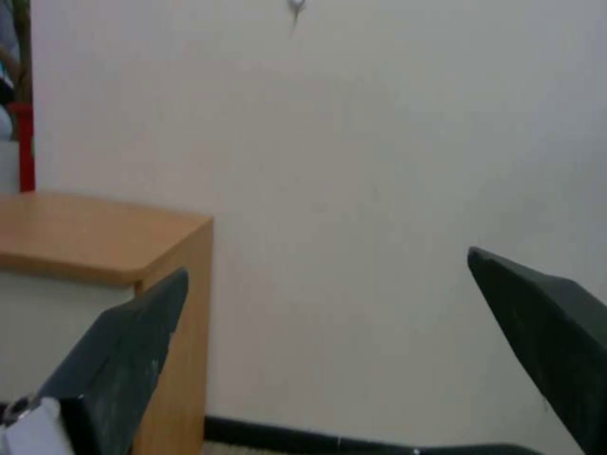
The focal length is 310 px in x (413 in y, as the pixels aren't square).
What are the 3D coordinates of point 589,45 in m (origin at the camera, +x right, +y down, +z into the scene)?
(0.645, -0.312, 0.693)

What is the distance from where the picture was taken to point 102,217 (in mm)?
606

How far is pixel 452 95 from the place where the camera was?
703 mm

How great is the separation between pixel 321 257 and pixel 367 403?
0.325 metres

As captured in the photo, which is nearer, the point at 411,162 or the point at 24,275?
the point at 24,275

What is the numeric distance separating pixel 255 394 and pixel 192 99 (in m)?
0.572

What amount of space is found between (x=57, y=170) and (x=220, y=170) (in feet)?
1.249

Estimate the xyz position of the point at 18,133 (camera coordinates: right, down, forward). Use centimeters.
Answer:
(-77.3, -19.6, 82.6)

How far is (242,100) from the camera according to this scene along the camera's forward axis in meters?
0.699

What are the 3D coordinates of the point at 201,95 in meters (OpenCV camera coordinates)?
(-0.233, -0.227, 0.696)

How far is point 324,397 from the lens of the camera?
0.808 m

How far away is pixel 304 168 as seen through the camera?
0.723 meters

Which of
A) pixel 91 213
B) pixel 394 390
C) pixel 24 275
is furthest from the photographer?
pixel 394 390

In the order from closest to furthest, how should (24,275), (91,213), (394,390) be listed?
(24,275)
(91,213)
(394,390)

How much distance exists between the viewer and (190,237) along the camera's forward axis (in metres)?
0.597

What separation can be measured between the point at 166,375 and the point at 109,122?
456mm

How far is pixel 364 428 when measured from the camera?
2.696ft

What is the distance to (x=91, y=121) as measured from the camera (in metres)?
0.698

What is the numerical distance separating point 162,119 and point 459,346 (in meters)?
0.840

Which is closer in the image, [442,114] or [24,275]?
[24,275]

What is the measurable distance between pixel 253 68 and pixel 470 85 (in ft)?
1.622

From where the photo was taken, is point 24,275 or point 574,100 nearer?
point 24,275

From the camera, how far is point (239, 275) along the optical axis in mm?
758
